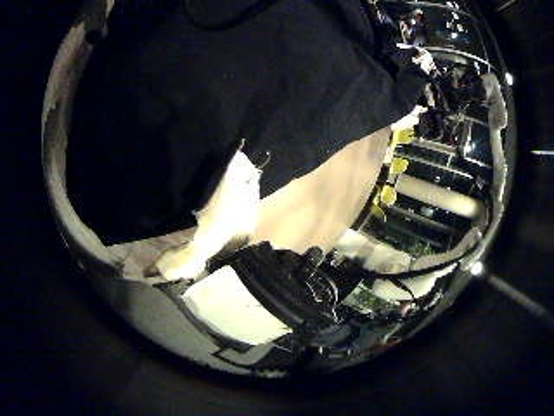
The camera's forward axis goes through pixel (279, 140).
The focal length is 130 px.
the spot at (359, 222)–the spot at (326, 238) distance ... 4072 millimetres.
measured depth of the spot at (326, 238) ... 225 millimetres.
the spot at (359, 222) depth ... 2936 millimetres.
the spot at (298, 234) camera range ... 159 millimetres.
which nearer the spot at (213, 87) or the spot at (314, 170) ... The spot at (213, 87).
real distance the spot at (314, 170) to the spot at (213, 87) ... 129 millimetres.
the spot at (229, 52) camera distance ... 65 millimetres.
